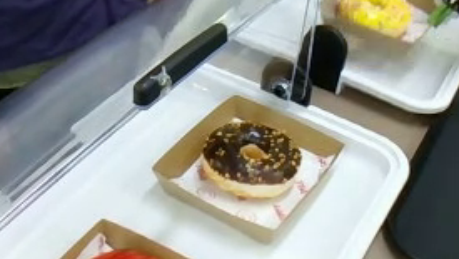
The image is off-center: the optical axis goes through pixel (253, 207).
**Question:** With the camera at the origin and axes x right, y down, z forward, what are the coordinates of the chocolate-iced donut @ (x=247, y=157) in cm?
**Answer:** -0.5, -4.6, 56.0

